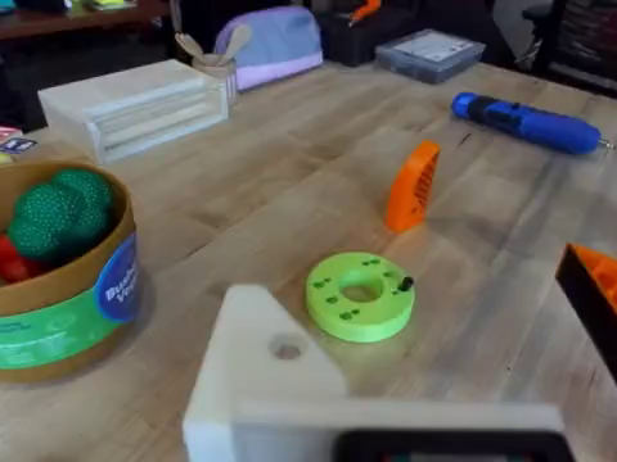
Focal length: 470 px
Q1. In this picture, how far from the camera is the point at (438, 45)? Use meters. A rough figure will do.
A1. The depth is 0.87 m.

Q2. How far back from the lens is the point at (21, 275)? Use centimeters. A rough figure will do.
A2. Looks like 33 cm.

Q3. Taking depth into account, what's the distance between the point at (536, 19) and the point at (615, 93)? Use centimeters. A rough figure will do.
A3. Approximately 40 cm.

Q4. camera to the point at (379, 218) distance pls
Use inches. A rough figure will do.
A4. About 19 in.

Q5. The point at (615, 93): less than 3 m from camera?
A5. Yes.

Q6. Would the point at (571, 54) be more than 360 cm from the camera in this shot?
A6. No.

